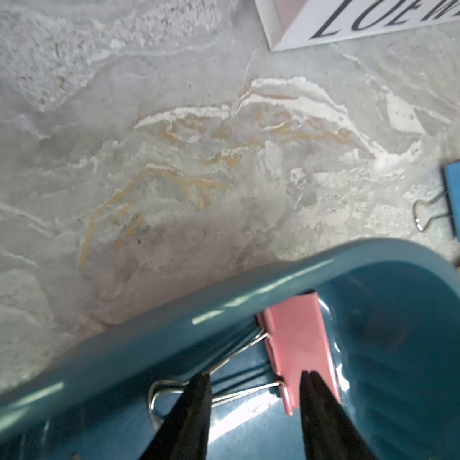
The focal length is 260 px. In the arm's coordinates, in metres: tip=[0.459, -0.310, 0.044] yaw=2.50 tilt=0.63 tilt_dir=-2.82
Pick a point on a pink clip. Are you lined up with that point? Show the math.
Pink clip: pixel (296, 337)
Spot straight below the gripper: (238, 360)
Gap right in the image ≈ 0.023 m
Gap up in the image ≈ 0.010 m
Image right, in the arm's axes = (cos(yaw), sin(yaw)) = (cos(2.50), sin(2.50)) = (-0.801, 0.598)
Image up, in the arm's axes = (-sin(yaw), cos(yaw)) = (-0.598, -0.801)
Move = gap right × image right + gap up × image up = 0.023 × (-0.801, 0.598) + 0.010 × (-0.598, -0.801) = (-0.024, 0.006) m
New position = tip + move = (0.459, -0.310) + (-0.024, 0.006) = (0.435, -0.304) m
Distance to move = √((-0.024)² + 0.006²) = 0.025 m
Lined up (within 0.02 m)? 0.025 ≥ 0.02, so no
